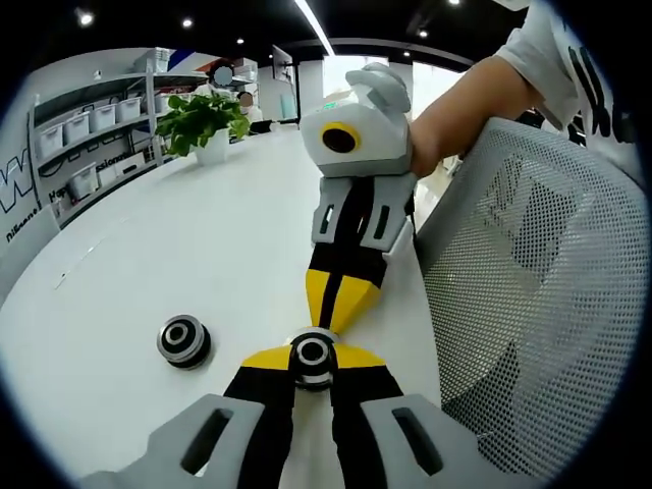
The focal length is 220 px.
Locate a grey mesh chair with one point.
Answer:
(520,307)

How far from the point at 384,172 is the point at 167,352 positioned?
0.204 metres

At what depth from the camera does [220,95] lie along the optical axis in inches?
23.79

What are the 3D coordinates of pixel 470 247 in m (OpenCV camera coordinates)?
(0.152, -0.001, 0.183)

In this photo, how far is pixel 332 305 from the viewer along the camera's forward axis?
0.505ft

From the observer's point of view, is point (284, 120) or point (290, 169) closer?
point (290, 169)

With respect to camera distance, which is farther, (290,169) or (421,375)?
(290,169)

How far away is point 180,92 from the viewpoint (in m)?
2.062

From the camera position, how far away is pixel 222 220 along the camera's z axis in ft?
0.989

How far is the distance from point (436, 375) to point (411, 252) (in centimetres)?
14.7

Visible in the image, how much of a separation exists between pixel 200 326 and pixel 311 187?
1.057 feet

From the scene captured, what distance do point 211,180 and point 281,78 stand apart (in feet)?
5.577

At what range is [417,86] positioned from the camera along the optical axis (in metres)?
3.795

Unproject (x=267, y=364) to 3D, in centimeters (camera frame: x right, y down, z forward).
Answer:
(-2.4, 5.2, 8.5)

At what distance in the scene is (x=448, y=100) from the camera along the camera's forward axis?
0.593 feet

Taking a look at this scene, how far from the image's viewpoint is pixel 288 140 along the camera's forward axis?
1044 millimetres

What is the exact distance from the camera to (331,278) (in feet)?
0.501

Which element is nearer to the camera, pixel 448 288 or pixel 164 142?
pixel 448 288
